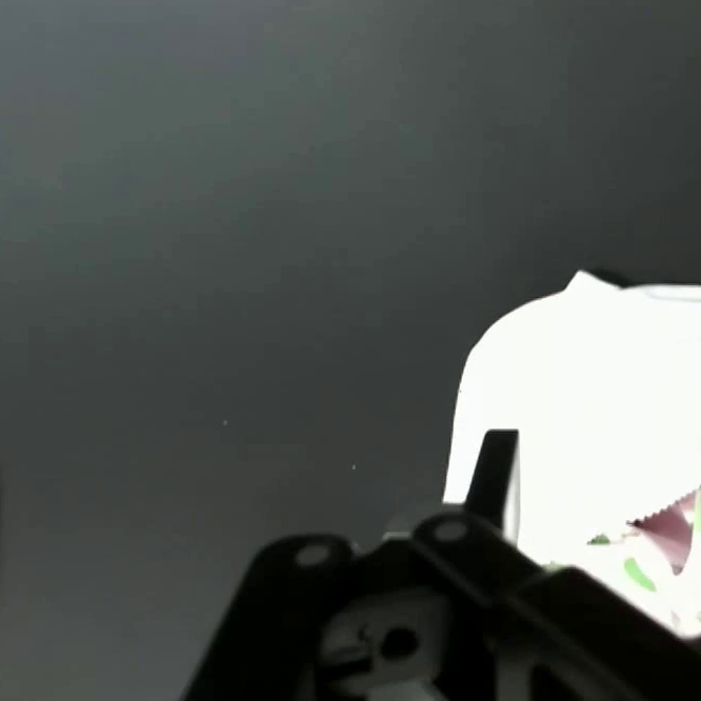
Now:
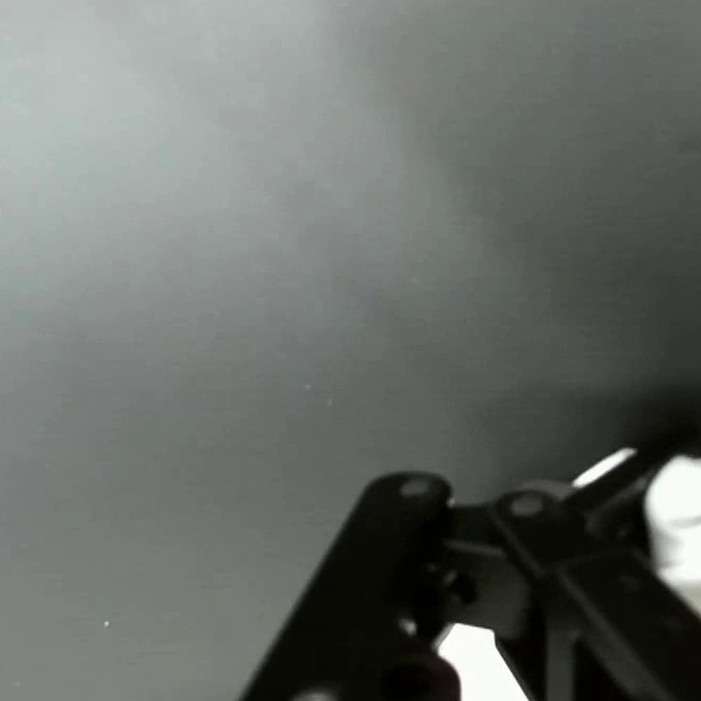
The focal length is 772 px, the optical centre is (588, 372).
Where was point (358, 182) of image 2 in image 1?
[513, 138]
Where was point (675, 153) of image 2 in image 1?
out of view
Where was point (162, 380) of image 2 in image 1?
[329, 246]
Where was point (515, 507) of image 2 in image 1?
on the gripper
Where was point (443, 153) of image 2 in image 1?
[576, 130]
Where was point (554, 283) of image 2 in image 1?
[629, 227]
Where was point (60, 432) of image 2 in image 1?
[235, 270]
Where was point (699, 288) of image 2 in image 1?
out of view
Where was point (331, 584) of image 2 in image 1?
on the gripper
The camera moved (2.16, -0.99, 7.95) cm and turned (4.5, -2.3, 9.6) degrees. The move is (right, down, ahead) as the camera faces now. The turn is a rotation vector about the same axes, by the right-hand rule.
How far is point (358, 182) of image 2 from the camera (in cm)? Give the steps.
In image 1: (513, 138)
Lens distortion: small
Corrected for the turn = (513, 138) rotated by (-4.5, 2.3, -9.6) degrees = (513, 216)
Shift in x = 513 − 358 = 155 px
Pixels from centre = 513 − 588 = -75 px
Depth = (focal length × move right − pixels from centre × move ahead) / shift = (772 × 2.16 − (-75) × 7.95) / 155 = (1667.52 − (-596.25)) / 155 = 2263.77 / 155 = 14.6 cm
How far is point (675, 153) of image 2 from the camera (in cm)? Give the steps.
In image 1: out of view, so can't triangulate
Depth by eye ≈ 12.9 cm
